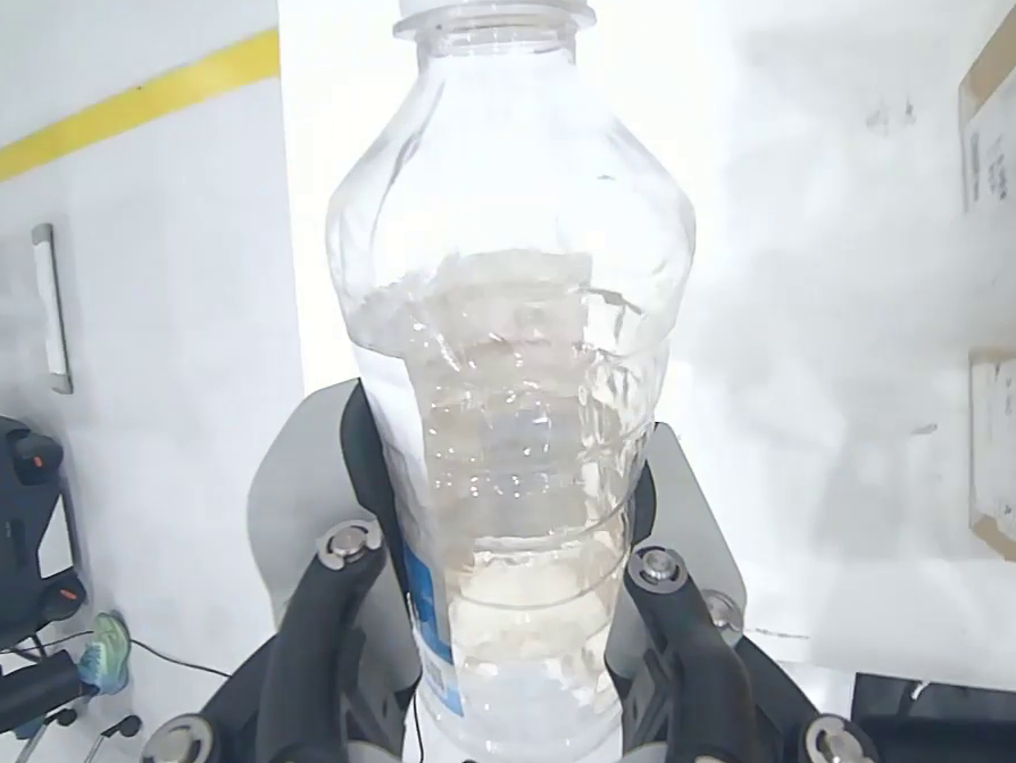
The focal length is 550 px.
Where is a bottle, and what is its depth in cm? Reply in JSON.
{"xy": [509, 245], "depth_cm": 7.9}
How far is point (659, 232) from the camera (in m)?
0.084
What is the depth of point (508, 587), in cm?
10.5
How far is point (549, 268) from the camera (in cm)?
8.0
